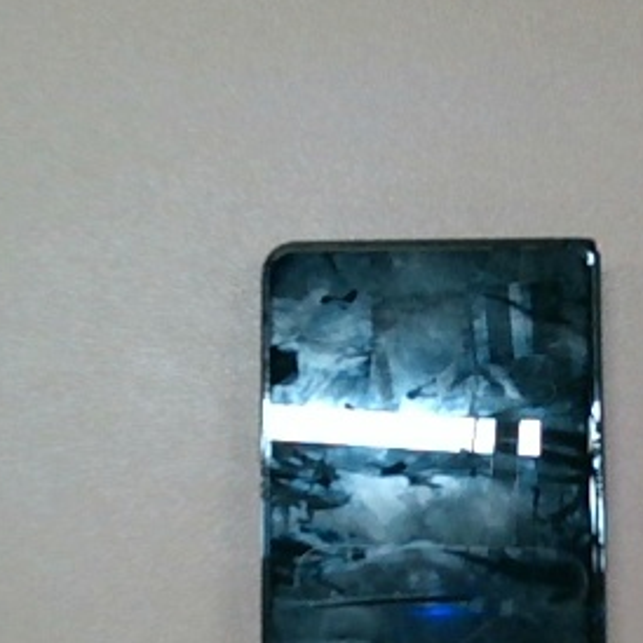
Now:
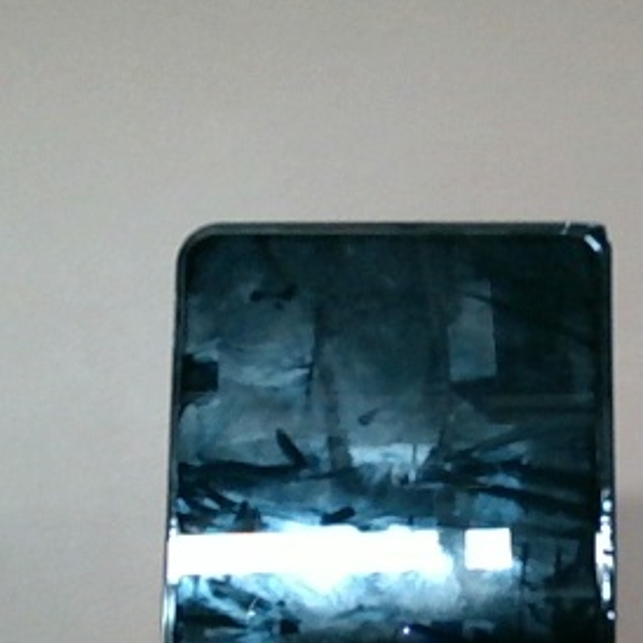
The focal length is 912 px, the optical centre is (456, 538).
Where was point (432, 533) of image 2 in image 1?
moved
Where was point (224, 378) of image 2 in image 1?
moved
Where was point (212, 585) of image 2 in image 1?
moved
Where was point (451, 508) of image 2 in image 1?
moved
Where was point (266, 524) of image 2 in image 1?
moved
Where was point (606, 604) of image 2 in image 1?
moved
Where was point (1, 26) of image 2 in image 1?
out of view
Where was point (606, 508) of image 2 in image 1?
moved
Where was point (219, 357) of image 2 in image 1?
moved
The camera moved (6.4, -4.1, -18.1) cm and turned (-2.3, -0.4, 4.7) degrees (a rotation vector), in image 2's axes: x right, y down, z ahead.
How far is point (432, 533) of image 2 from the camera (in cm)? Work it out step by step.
In image 1: it moved, so can't triangulate
Depth by eye ≈ 14.1 cm
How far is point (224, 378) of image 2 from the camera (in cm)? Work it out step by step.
In image 1: it moved, so can't triangulate
Depth by eye ≈ 14.4 cm
